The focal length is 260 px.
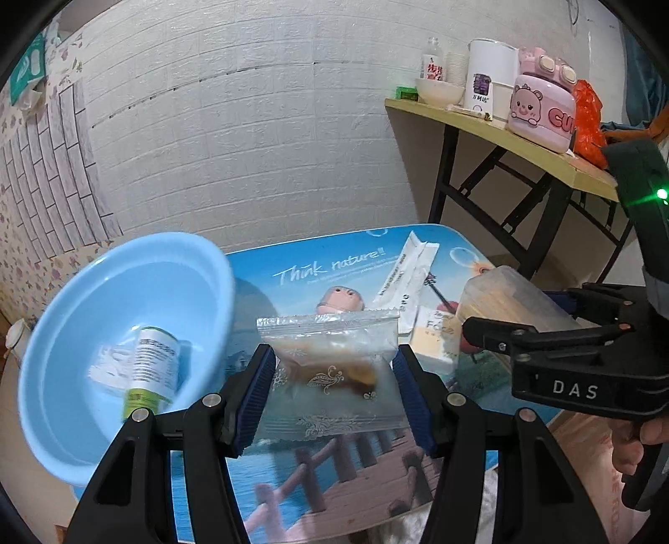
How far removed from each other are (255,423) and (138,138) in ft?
2.65

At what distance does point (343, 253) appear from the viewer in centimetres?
35.7

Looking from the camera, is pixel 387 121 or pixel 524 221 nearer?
pixel 524 221

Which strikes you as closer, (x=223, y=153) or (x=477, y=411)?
(x=477, y=411)

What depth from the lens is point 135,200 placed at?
0.60m

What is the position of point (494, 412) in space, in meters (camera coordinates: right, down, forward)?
(0.056, 0.045, 0.068)

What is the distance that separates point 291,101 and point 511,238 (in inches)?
25.15

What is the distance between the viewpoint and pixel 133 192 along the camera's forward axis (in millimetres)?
581

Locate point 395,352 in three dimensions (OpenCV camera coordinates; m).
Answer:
(0.029, 0.033, 0.117)

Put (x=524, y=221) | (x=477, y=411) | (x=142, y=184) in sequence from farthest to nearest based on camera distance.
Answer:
(x=142, y=184), (x=524, y=221), (x=477, y=411)

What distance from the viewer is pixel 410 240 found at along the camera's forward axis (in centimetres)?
35.1

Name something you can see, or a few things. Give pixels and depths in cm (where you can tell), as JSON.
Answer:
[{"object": "clear snack packet", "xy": [334, 368]}, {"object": "small bottle", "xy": [152, 364], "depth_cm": 16.8}, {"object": "blue basin", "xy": [83, 331]}, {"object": "wooden folding table", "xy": [501, 134], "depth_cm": 26.3}, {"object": "yellow tissue pack", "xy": [432, 339], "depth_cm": 21.8}]

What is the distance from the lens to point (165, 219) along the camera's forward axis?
0.68 meters

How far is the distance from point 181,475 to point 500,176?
83.5 cm

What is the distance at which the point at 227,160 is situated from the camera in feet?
2.03

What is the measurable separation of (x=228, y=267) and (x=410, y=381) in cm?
14.9

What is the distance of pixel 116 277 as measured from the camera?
0.715 ft

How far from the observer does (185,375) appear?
0.682 feet
